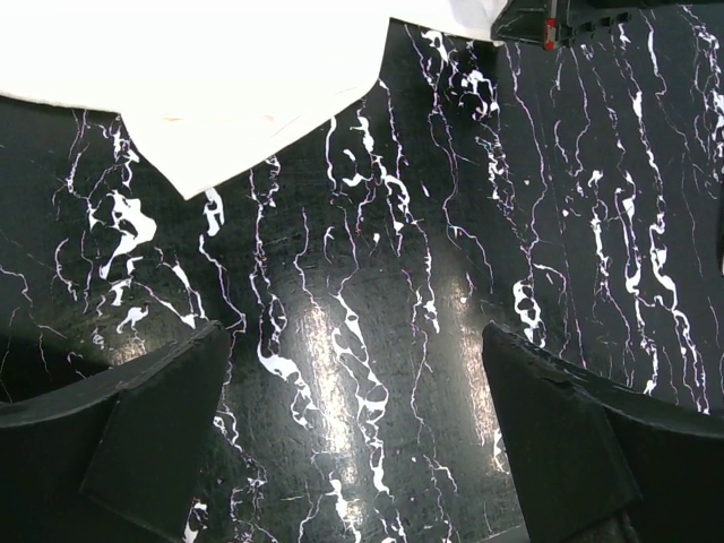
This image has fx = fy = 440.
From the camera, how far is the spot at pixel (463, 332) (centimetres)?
36.5 centimetres from the camera.
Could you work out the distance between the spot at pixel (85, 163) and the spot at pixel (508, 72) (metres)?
Looks like 0.353 metres.
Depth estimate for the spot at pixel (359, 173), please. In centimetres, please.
I'd say 34.7 centimetres.
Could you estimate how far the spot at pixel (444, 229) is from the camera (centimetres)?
The spot at pixel (444, 229) sits about 36.7 centimetres away.
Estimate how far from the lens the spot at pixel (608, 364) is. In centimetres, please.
Looks like 40.9 centimetres.
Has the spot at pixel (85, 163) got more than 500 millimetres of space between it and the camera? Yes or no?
no
